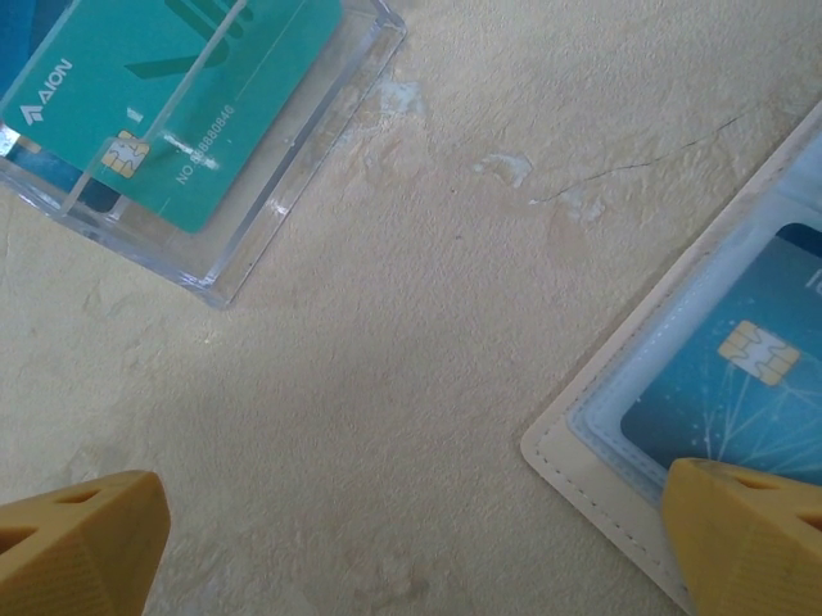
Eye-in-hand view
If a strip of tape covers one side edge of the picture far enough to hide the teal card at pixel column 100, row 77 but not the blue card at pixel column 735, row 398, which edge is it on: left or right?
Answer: left
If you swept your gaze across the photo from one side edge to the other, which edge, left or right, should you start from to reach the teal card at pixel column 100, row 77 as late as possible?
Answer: right
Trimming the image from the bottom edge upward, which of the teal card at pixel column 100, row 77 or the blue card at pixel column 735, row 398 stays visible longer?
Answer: the teal card
